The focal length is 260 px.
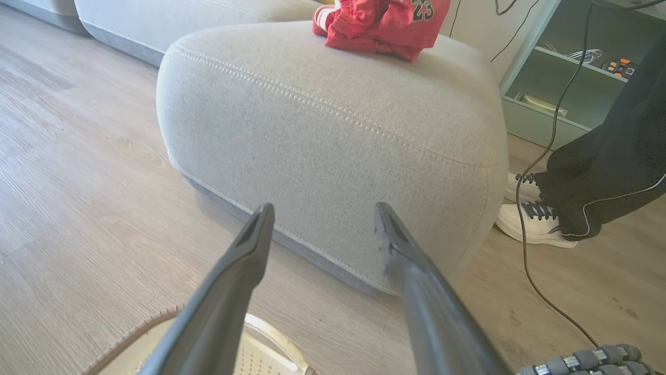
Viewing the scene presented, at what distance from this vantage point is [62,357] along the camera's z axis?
32.3cm

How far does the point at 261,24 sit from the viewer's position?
479 millimetres

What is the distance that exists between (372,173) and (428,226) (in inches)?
3.58

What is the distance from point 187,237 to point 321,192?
1.103 feet

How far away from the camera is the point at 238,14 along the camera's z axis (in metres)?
0.736

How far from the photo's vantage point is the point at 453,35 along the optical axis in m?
1.385

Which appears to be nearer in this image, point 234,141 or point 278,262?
point 234,141

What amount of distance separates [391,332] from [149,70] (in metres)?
1.277

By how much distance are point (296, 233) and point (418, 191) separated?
0.212 metres

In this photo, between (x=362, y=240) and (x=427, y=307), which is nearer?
(x=427, y=307)

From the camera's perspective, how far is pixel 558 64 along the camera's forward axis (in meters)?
1.227

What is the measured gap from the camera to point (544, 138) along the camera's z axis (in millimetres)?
1329

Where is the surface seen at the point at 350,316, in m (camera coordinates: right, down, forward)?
(0.035, 0.246, 0.460)

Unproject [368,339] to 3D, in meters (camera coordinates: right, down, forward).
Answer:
(0.065, 0.274, 0.434)

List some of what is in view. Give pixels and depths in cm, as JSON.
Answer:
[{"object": "dark trouser leg", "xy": [609, 157], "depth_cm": 57.2}, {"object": "shelf", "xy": [551, 84], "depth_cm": 129.0}]

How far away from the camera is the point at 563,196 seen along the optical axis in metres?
0.686

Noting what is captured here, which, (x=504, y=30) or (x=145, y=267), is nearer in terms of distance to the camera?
(x=145, y=267)

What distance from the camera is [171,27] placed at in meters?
0.858
